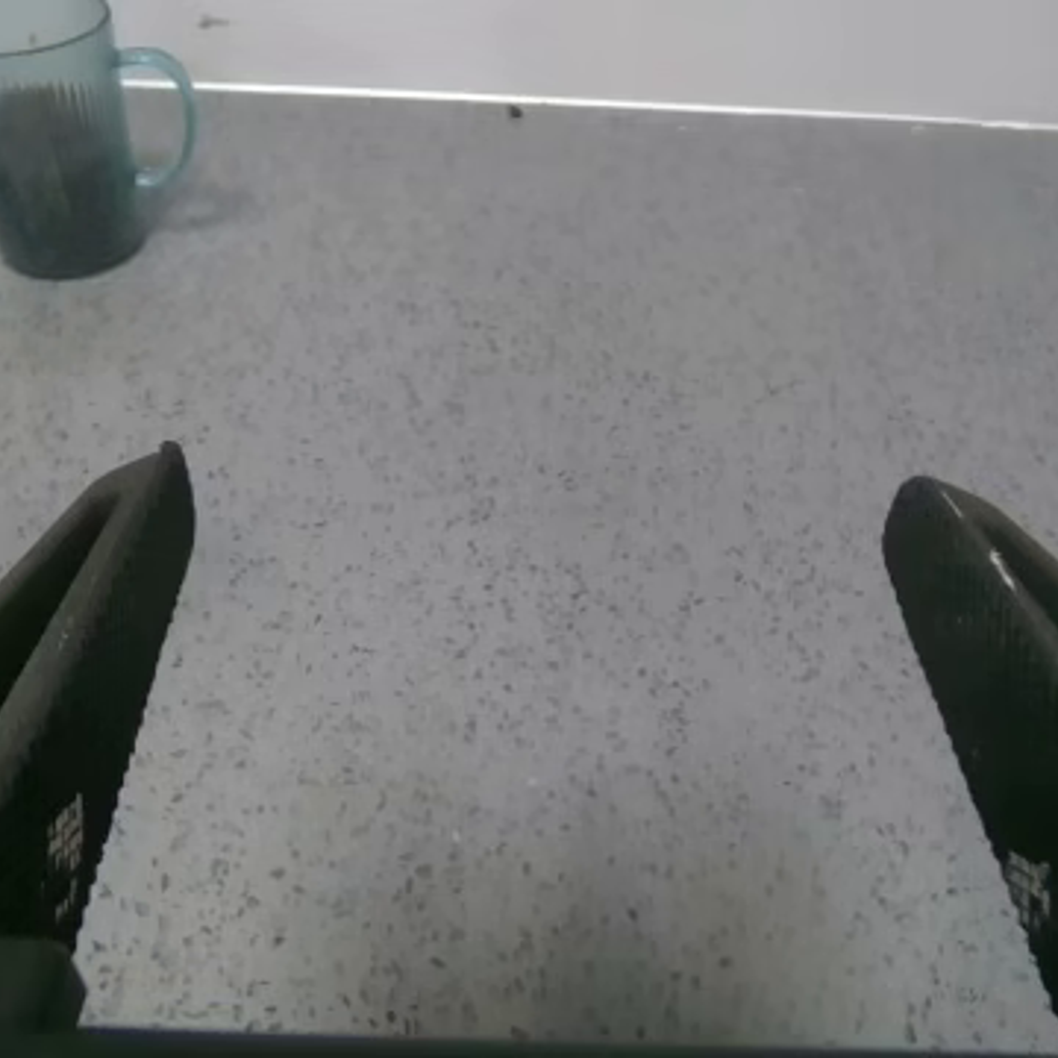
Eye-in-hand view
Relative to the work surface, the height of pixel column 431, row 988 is 0mm.
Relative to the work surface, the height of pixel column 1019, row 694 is 184mm.
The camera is 262mm above the work surface.
